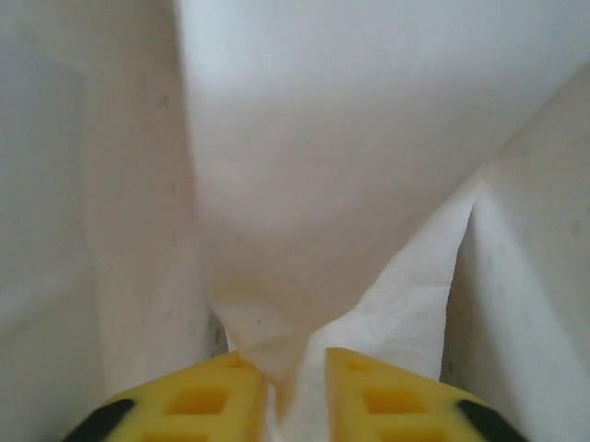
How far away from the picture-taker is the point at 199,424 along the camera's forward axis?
5.8 centimetres

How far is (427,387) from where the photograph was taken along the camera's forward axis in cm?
6.9

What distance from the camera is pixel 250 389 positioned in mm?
69

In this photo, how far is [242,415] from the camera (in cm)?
6.1

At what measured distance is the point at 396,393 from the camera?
0.232 feet

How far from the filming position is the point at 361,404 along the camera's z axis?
6.3 cm

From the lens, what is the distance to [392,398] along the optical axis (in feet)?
0.233

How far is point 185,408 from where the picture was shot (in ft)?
0.229

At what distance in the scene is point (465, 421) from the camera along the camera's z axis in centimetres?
5.8
